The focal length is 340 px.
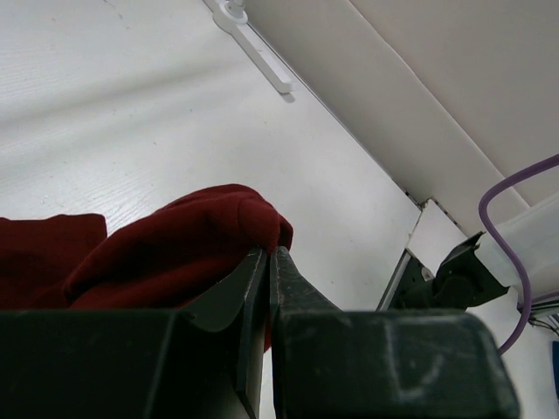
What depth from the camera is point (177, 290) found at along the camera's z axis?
0.533 ft

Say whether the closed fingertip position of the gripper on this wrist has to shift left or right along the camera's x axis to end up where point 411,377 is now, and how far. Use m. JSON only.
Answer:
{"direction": "right", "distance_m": 0.017}

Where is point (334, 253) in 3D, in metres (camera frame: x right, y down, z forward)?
(0.073, 0.055, 0.482)

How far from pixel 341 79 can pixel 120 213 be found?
0.526m

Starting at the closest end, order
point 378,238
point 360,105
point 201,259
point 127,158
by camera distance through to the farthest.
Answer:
point 201,259 < point 127,158 < point 378,238 < point 360,105

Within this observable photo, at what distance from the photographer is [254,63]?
2.009 feet

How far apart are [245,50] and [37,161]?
0.417m

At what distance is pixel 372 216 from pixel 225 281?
508 mm

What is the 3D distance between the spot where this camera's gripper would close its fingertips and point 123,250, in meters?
0.073

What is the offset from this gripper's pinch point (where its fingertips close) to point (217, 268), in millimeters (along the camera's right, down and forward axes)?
(-24, 9, 10)

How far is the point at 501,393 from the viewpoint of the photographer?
29 millimetres

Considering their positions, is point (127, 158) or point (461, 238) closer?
point (127, 158)

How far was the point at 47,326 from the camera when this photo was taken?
0.033 meters

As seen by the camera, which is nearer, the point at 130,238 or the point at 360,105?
the point at 130,238

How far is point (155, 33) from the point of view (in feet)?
1.659

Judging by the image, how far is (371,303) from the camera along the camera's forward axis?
0.474 m

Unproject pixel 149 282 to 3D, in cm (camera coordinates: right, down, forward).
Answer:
(-6.4, 3.3, 16.4)

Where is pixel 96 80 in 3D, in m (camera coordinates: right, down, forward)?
(-0.221, -0.160, 0.404)

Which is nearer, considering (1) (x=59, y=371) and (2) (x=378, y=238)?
(1) (x=59, y=371)

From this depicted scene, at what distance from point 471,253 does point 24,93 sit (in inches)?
20.24

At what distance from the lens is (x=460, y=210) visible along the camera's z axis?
69.8 centimetres

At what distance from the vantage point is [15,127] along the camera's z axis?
0.325 meters

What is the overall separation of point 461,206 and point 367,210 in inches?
9.82

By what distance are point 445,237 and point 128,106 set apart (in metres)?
0.594

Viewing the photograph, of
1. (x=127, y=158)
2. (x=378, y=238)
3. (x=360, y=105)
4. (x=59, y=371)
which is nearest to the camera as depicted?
(x=59, y=371)

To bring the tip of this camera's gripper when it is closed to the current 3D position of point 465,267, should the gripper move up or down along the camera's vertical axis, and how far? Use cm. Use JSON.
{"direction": "down", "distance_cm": 4.6}

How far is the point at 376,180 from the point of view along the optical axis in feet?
2.118
